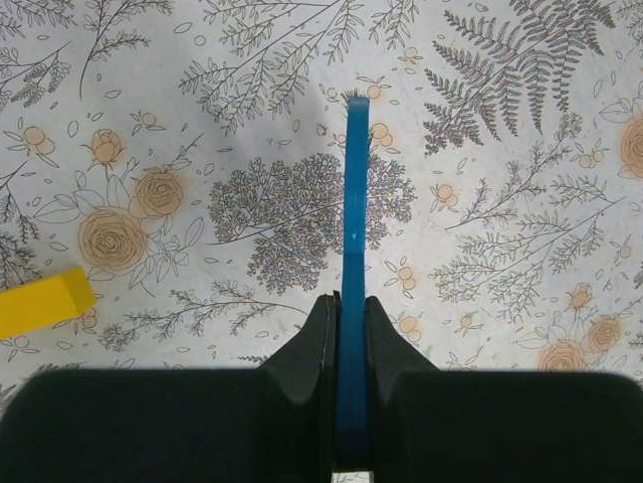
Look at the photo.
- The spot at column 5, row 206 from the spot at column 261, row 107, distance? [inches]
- 6.3 inches
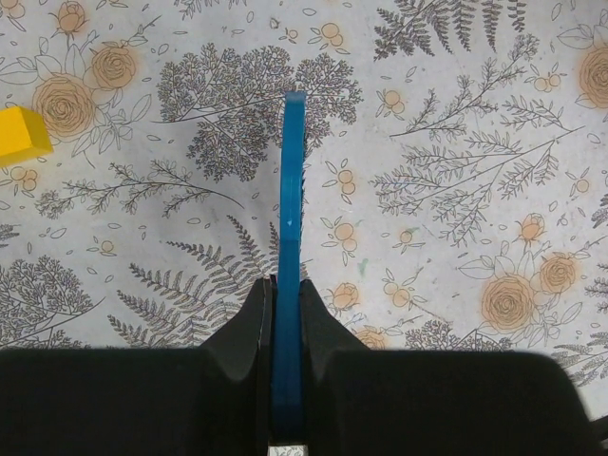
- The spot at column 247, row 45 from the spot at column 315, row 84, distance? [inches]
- 2.0 inches
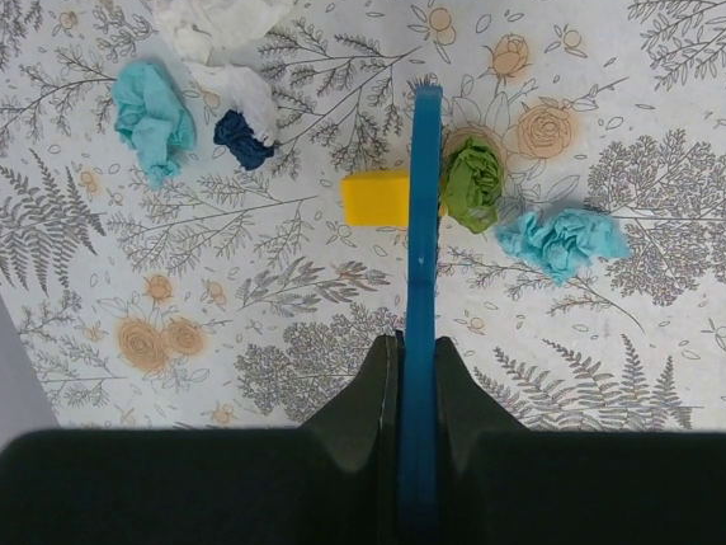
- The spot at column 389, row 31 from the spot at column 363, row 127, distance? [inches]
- 2.0 inches
